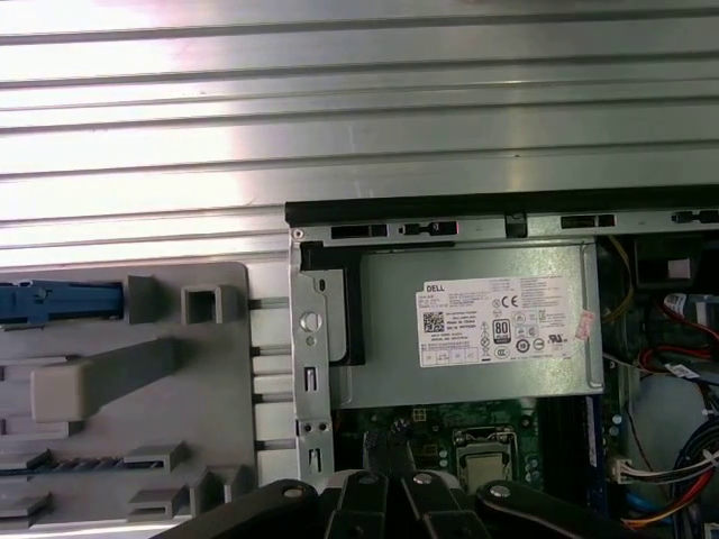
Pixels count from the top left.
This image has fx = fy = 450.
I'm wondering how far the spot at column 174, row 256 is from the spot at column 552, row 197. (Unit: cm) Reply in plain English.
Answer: Estimated: 30.0 cm.
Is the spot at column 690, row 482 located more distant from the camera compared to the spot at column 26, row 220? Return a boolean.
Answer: false
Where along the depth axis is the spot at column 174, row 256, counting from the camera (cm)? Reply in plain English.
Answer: Its depth is about 37.7 cm.
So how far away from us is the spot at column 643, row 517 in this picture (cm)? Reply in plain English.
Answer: The camera is 32.8 cm from the spot at column 643, row 517.
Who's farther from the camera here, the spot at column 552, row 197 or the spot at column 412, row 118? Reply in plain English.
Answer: Looks like the spot at column 412, row 118.
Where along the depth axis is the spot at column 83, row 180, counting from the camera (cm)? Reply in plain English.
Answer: It's about 37.7 cm away.
